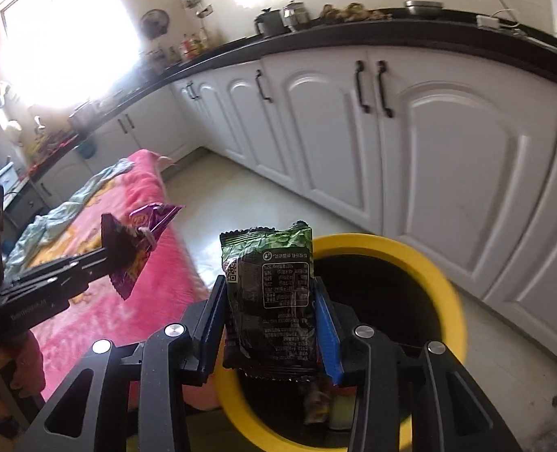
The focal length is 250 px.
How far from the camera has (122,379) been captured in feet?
0.193

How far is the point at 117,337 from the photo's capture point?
0.769 feet

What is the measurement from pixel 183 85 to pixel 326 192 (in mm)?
1173

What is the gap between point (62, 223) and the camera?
0.524 meters

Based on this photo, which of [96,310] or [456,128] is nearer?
[96,310]

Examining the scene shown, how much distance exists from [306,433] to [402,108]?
23.20 inches

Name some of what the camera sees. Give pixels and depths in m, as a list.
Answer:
- pale green cloth [68,212]: 0.574 m
- pink fleece blanket [157,273]: 0.293 m
- green-black packet [271,293]: 0.112 m

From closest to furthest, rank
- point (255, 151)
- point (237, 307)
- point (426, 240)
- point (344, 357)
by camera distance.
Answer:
point (344, 357) → point (237, 307) → point (426, 240) → point (255, 151)

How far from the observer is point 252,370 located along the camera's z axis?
0.105 metres

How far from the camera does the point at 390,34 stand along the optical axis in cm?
30.9

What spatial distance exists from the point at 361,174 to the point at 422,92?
0.334 m

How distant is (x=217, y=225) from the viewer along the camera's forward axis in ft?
4.158

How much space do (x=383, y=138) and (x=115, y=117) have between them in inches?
67.98

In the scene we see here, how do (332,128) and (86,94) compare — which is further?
(86,94)

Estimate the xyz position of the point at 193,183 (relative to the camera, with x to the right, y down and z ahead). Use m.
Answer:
(-0.593, -0.299, 1.664)

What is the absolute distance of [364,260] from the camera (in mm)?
307

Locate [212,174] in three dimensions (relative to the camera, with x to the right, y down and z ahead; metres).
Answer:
(-0.459, -0.355, 1.665)

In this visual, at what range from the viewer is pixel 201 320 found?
3.43 inches
